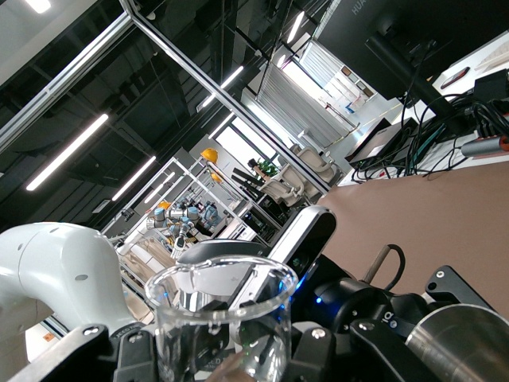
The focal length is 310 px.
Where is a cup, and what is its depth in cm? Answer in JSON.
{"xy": [223, 324], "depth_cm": 9.2}
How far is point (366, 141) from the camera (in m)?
1.281
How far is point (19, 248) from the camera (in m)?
0.418
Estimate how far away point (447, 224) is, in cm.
52.8
